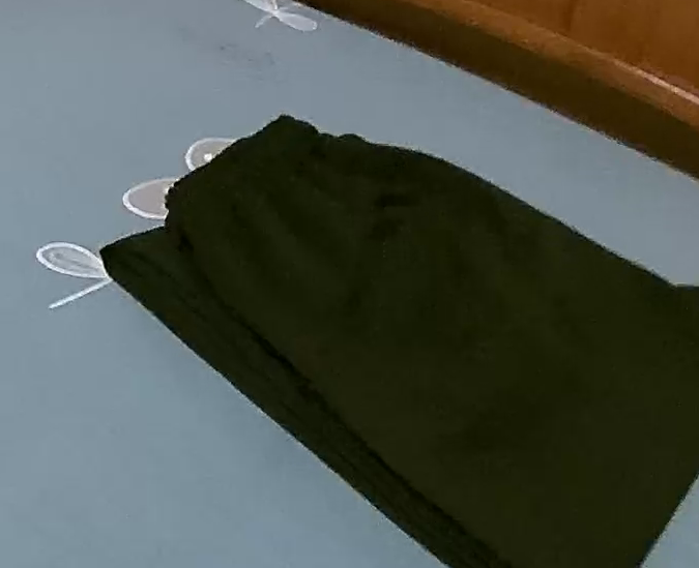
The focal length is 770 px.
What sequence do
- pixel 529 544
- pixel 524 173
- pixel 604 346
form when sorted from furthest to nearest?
pixel 524 173, pixel 604 346, pixel 529 544

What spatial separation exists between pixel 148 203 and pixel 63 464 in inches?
8.43

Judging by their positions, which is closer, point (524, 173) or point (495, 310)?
point (495, 310)

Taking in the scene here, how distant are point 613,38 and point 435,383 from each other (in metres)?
0.439

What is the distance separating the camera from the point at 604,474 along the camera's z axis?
352 millimetres

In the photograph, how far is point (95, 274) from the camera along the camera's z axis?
1.454 feet

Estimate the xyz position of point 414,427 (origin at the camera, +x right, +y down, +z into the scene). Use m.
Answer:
(0.029, 0.065, 0.346)

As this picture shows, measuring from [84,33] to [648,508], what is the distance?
662mm

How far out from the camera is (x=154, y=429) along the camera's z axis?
14.25 inches

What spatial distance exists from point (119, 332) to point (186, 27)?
1.467ft

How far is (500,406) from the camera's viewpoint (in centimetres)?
36.9

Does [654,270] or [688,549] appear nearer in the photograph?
[688,549]

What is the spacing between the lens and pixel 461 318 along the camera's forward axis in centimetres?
40.9

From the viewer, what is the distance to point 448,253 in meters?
0.447

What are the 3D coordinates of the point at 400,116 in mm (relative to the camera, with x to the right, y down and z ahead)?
(41, -142, 642)

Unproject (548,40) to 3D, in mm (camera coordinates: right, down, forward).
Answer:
(176, -226, 666)

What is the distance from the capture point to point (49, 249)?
455 mm

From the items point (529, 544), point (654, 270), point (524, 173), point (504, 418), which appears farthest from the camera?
point (524, 173)

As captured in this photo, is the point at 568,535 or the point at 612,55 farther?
the point at 612,55

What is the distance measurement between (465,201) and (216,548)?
26.9cm

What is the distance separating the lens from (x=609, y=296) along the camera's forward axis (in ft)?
1.463

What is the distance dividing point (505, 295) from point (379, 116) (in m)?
0.264

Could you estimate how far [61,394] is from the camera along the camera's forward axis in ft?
1.214
